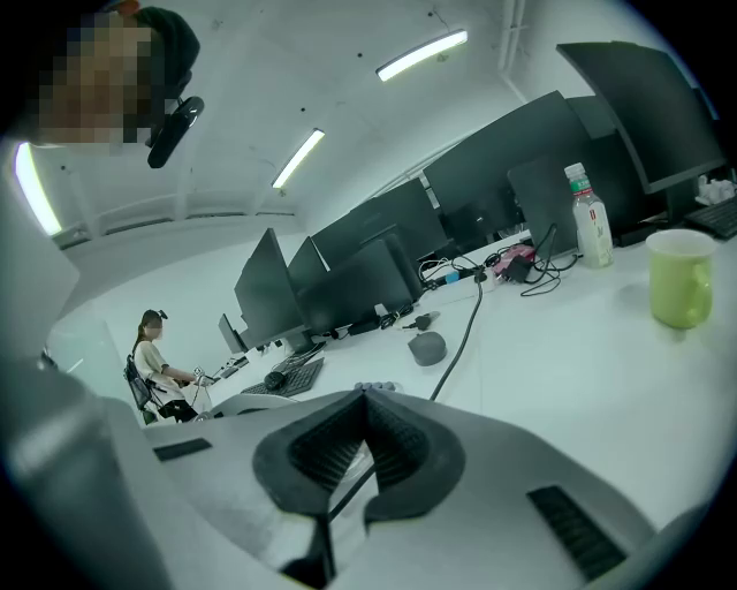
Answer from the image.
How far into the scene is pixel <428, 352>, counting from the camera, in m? 0.28 metres.
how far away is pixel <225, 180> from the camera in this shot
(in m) 2.14 metres.
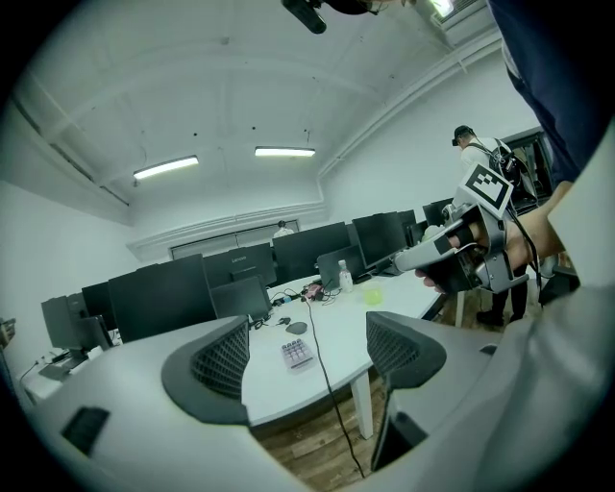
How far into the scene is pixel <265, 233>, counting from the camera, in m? 4.14 metres.
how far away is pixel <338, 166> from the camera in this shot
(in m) 3.54 metres.
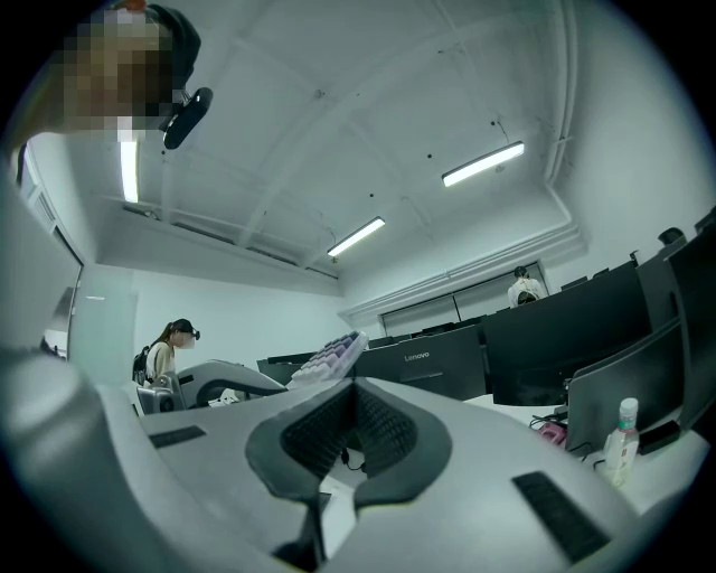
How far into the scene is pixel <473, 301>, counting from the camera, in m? 3.07 metres.
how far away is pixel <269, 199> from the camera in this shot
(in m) 2.22 metres.
